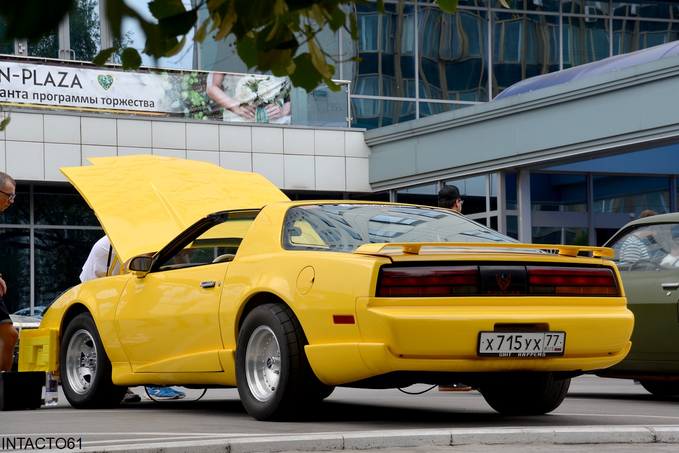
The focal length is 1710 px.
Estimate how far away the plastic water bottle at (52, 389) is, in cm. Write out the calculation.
Opposite edges: (51, 372), (50, 406)
Actual span ≈ 27.6 cm
Apparent span = √((51 - 50)² + (406 - 372)²) = 34 px
Distance from the camera = focal length · actual span / apparent span = 1710 · 27.6 / 34 = 1388.1 cm
